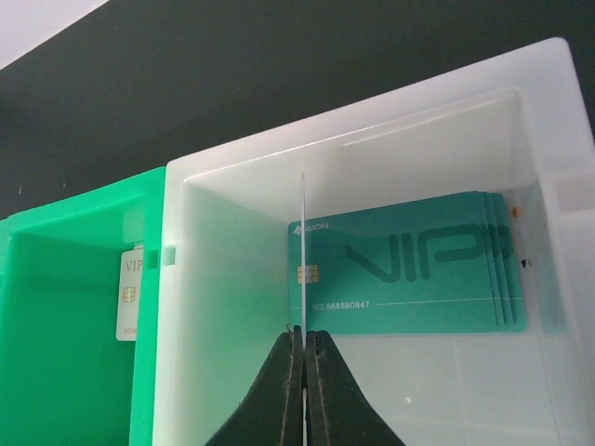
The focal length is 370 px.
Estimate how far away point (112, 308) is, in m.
0.222
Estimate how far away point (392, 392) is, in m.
0.151
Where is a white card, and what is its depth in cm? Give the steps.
Location: (131, 265)
Endpoints: (125, 340), (132, 250)
Span in the image = √((132 − 125)² + (340 − 250)²) = 90 px
Physical span ≈ 5.4 cm
Depth = focal length × physical span / span in the image = 370 × 5.4 / 90 = 22.2 cm
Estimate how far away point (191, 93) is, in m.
0.260
